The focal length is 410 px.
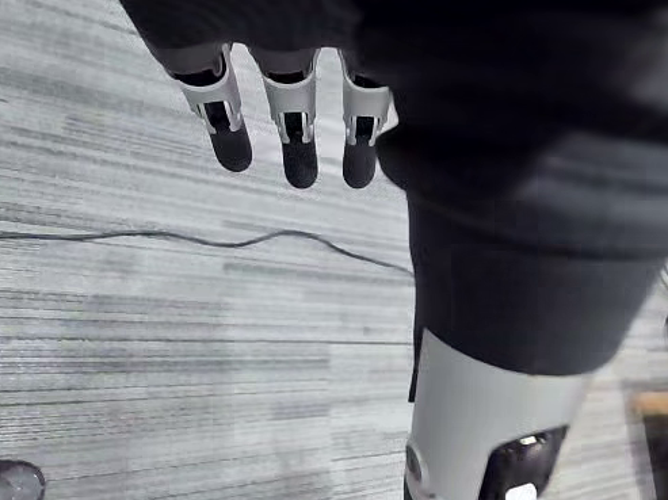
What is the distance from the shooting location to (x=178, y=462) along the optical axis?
0.568 m

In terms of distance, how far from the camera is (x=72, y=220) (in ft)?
1.940

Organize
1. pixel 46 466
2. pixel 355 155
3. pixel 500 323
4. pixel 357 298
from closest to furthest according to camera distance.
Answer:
pixel 500 323 < pixel 355 155 < pixel 46 466 < pixel 357 298

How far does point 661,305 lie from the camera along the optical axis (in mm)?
1139

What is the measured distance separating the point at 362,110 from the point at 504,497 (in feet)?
0.399

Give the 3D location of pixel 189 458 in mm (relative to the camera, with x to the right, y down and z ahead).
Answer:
(-189, 275, 573)

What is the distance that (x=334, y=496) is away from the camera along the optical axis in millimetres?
624

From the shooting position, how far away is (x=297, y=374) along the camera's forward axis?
0.643 m

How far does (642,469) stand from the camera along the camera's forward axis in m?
0.919

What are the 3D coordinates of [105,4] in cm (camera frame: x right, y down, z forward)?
(-36.2, -39.1, 67.6)

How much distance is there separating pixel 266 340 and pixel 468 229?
606mm

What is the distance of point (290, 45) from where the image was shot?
0.270 feet

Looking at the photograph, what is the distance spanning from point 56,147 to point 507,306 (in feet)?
2.289

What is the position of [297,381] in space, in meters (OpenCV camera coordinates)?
(-0.054, 0.201, 0.641)

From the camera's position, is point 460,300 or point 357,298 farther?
point 357,298

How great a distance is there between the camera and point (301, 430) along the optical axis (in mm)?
628

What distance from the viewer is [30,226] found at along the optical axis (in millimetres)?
575

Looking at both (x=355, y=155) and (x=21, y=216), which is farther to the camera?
(x=21, y=216)

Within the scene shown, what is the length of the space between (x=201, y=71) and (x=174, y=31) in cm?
3.2

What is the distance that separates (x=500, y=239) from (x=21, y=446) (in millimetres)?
645

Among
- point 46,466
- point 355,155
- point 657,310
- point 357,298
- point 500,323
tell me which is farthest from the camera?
point 657,310

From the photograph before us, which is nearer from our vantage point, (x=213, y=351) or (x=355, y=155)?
(x=355, y=155)

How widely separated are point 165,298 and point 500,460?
59.0cm
